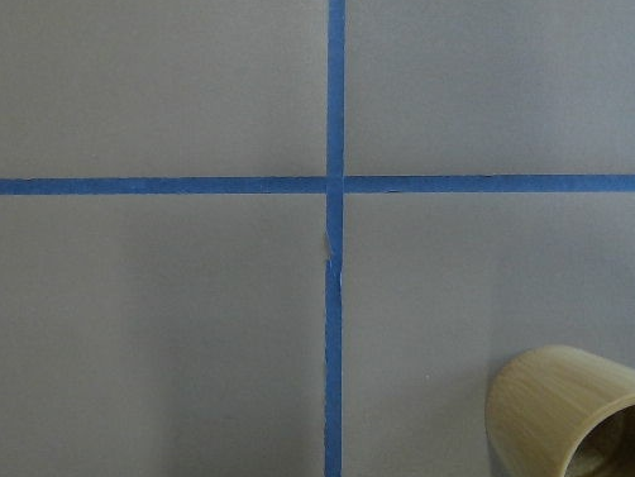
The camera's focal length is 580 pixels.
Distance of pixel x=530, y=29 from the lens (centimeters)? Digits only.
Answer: 34
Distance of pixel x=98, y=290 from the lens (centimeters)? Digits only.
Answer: 36
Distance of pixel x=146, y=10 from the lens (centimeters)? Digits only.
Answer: 37
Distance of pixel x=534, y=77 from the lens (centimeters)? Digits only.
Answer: 34
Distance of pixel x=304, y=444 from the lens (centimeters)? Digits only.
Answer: 35
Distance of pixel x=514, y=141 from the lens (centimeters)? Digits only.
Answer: 34
